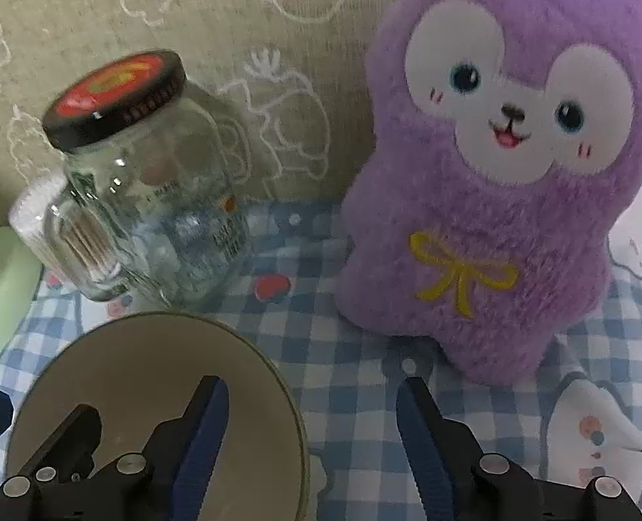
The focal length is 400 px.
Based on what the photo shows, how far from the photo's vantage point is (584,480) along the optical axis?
143mm

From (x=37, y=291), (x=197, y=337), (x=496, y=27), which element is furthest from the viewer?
(x=37, y=291)

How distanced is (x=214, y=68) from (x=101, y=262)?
12.5cm

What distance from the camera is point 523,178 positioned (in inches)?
4.91

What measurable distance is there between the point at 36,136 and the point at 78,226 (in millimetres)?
147

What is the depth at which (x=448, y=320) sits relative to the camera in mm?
162

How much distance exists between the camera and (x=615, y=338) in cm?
19.1

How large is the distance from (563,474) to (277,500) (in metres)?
0.141

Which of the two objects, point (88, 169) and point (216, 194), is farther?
point (216, 194)

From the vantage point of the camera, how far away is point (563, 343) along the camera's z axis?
19.4cm

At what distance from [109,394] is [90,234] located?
8.0 cm

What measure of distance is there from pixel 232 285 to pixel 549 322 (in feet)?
0.583

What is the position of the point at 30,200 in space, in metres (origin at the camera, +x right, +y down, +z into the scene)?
(-0.197, -0.044, 0.220)

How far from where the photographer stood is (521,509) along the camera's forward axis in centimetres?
5.8

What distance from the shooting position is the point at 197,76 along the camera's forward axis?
0.211 metres

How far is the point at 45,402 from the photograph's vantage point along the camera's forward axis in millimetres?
133

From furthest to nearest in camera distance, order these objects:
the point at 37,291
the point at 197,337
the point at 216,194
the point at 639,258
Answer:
1. the point at 37,291
2. the point at 639,258
3. the point at 216,194
4. the point at 197,337

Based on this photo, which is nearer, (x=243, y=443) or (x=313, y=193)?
(x=243, y=443)

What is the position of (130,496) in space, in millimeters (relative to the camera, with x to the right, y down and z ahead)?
(-38, 46, 63)

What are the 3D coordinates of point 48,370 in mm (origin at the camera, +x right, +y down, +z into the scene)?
(-116, 45, 138)

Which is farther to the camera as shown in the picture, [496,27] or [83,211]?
[83,211]

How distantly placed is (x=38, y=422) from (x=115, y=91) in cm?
14.3

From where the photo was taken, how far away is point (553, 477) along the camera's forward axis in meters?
0.149
